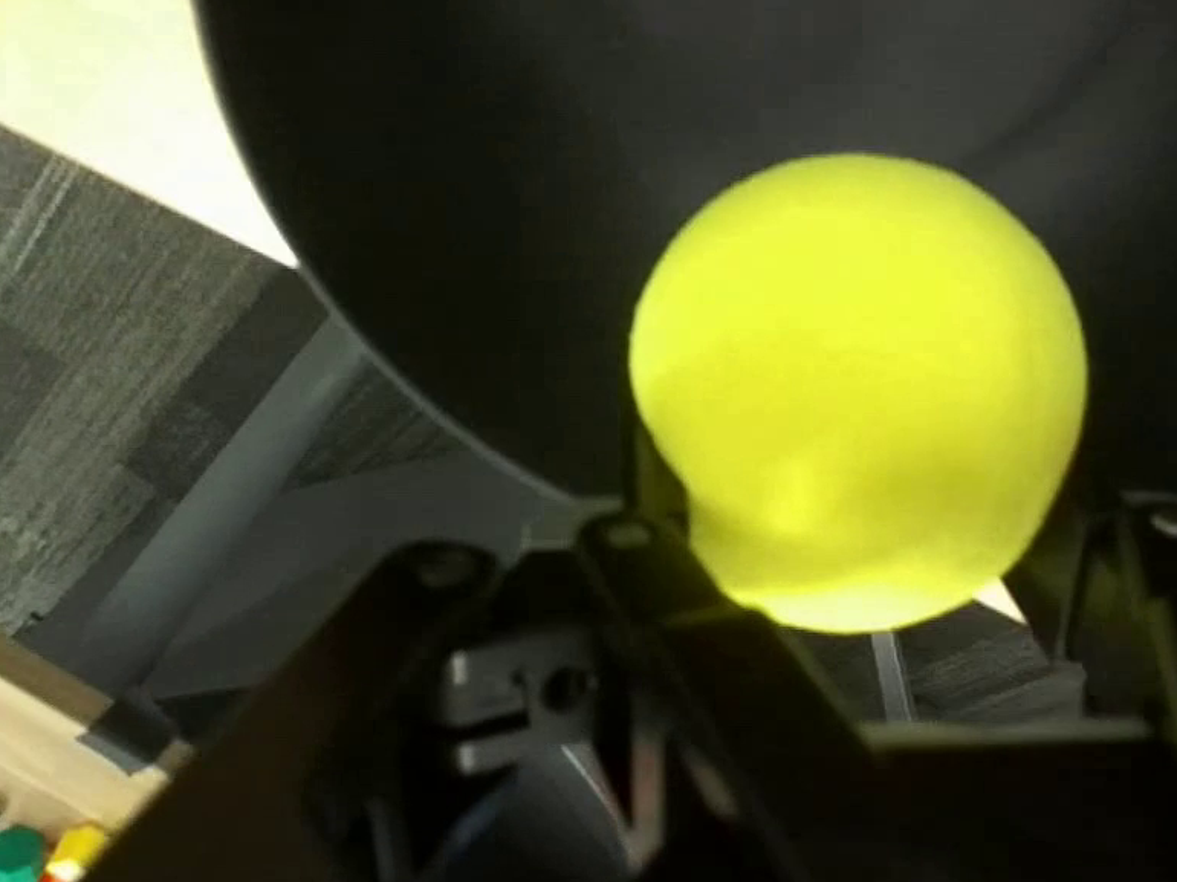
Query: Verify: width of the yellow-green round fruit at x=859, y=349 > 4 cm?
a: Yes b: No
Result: a: Yes
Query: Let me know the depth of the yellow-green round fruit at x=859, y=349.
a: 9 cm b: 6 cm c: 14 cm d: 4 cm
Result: c: 14 cm
